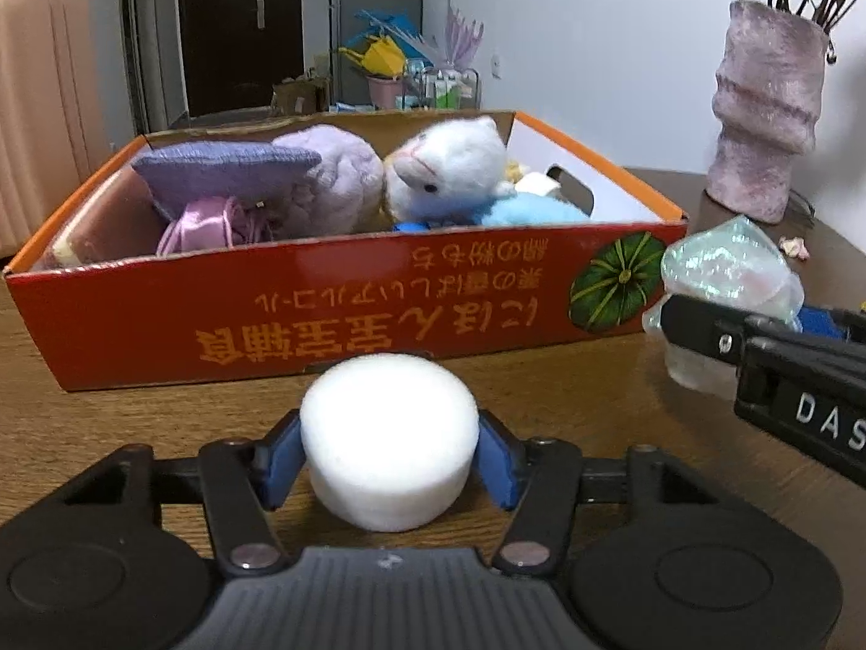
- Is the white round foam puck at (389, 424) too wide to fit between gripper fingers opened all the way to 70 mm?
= No
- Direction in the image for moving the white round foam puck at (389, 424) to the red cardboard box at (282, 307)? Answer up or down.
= up
